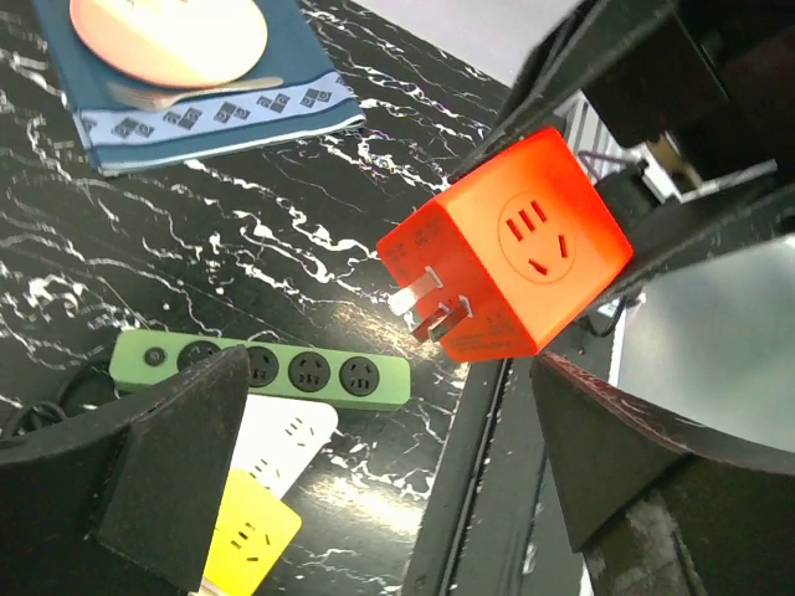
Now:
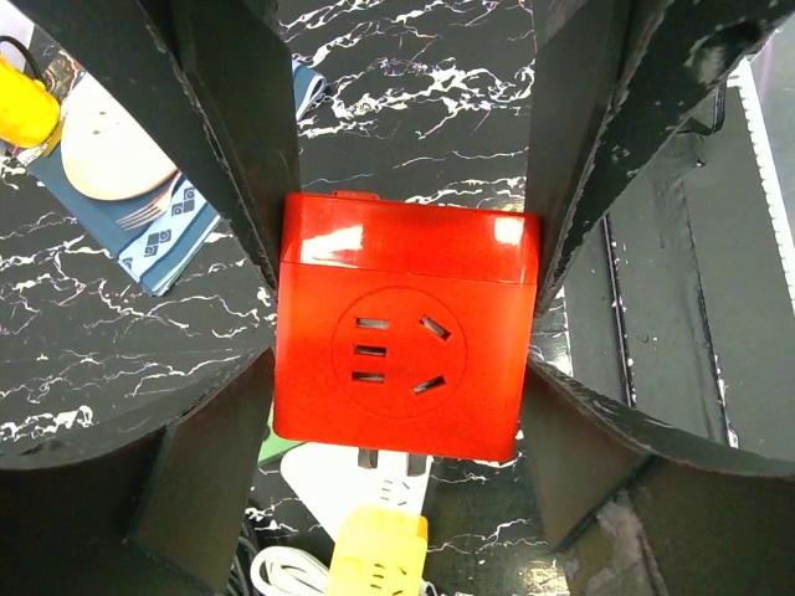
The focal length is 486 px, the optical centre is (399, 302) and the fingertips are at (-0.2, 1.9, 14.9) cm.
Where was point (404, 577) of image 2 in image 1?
[265, 547]
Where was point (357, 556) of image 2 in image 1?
[234, 509]
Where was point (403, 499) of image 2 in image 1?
[269, 485]
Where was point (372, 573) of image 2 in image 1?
[239, 529]
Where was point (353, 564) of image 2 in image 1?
[227, 514]
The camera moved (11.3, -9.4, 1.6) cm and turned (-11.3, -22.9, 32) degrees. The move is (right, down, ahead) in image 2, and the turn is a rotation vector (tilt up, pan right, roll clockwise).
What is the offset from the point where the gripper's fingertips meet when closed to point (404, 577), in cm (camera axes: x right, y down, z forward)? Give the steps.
Same point in image 1: (265, 547)
Lens distortion: small
With the camera's turn undone = (265, 547) rotated by (11.3, 22.9, -32) degrees = (572, 423)
Disparity in x = 572 − 404 = 168 px
Pixels from centre = 572 − 399 = 173 px
Depth = (focal length × move right − pixels from centre × move ahead) ÷ disparity = (486 × 11.3 − 173 × 1.6) ÷ 168 = (5491.8 − 276.8) ÷ 168 = 5215 ÷ 168 = 31.0 cm
Right of the camera ≈ 0.3 cm
Down from the camera ≈ 17.8 cm
Offset = (right, down, depth) − fingertips = (0.3, 17.8, 31.0) − (-0.2, 1.9, 14.9) = (0.5, 15.9, 16.1) cm
Between the fingers? no
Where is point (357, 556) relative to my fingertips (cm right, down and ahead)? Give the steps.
Same point in image 1: (234, 509)
Lens distortion: small
With the camera's turn undone = (234, 509) rotated by (11.3, 22.9, -32) degrees = (527, 405)
Disparity in x = 527 − 357 = 170 px
Pixels from centre = 527 − 399 = 128 px
Depth = (focal length × move right − pixels from centre × move ahead) ÷ disparity = (486 × 11.3 − 128 × 1.6) ÷ 170 = (5491.8 − 204.8) ÷ 170 = 5287 ÷ 170 = 31.1 cm
Right of the camera = (x − centre x) × depth ÷ focal length = (357 − 399) × 31.1 ÷ 486 = -2.7 cm
Down from the camera = (y − centre y) × depth ÷ focal length = (556 − 302) × 31.1 ÷ 486 = 16.3 cm
Offset = (right, down, depth) − fingertips = (-2.7, 16.3, 31.1) − (-0.2, 1.9, 14.9) = (-2.5, 14.4, 16.2) cm
Between the fingers? no
